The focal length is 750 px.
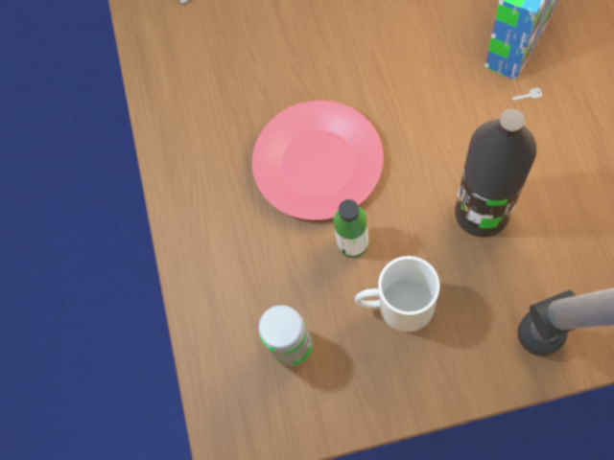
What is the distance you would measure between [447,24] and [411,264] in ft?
1.608

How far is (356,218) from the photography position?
1.085m

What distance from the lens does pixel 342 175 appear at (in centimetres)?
125.4

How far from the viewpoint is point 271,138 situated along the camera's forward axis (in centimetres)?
127.8

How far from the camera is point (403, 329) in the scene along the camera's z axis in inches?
45.00

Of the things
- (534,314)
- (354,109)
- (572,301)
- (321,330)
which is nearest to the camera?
(572,301)

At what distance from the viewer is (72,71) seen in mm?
2511

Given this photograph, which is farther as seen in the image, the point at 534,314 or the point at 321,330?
the point at 321,330

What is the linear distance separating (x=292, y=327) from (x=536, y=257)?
1.363ft

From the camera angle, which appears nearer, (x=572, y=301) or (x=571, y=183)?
(x=572, y=301)

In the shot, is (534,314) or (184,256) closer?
(534,314)

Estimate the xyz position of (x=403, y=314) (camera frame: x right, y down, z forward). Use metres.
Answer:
(0.136, 0.120, 1.057)

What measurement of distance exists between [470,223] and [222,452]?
1.687 feet

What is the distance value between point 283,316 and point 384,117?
43.0cm

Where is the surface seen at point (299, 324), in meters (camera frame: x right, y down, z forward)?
(-0.010, 0.131, 1.040)

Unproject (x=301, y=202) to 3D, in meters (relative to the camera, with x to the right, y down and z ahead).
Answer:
(-0.009, -0.045, 1.238)

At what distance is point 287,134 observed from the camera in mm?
1285

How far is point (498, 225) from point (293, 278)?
0.332 meters

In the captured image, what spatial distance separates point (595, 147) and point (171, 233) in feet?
2.344

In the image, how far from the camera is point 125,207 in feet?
7.606

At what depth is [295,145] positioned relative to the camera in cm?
128.2

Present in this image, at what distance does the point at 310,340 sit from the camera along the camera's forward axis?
3.704 ft

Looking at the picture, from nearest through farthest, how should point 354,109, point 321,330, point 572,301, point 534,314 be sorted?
point 572,301, point 534,314, point 321,330, point 354,109
